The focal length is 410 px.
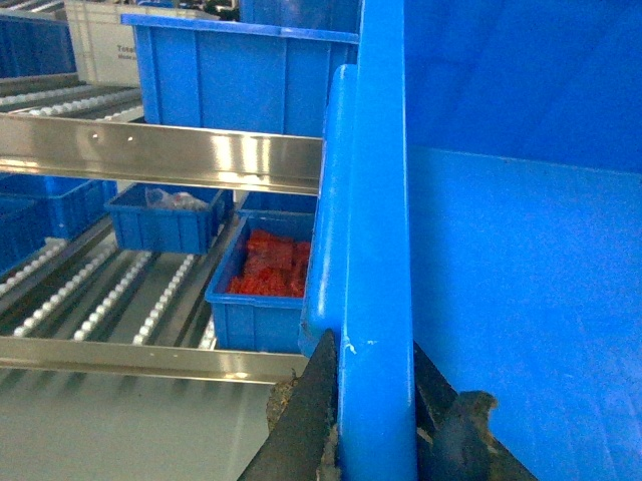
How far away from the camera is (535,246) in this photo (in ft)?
0.934

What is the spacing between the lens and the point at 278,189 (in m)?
0.660

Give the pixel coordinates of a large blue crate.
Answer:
(241,76)

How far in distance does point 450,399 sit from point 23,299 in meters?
1.363

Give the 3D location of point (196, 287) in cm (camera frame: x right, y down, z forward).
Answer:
(-39.4, 11.2, 117.9)

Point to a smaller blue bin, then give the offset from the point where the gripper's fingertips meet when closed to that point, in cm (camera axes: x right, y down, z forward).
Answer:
(159,220), offset (-55.8, -11.2, 119.7)

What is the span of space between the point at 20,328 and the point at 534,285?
1.171m

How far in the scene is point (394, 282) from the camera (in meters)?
0.088

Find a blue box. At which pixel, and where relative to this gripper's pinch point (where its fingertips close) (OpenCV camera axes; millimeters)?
(256, 301), offset (-175, 93, 798)

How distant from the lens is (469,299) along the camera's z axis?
26.1 centimetres

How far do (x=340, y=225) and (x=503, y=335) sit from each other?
0.195 m

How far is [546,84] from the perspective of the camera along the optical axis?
10.21 inches

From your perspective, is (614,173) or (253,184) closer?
(614,173)

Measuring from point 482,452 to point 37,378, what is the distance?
159.0cm

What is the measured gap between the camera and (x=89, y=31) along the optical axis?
1285mm

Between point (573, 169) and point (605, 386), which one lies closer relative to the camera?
point (605, 386)

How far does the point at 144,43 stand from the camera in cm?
56.8

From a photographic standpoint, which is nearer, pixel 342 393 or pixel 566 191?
pixel 342 393

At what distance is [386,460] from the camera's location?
6.9cm

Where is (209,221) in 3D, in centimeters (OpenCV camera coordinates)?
(-39.7, -8.7, 131.5)
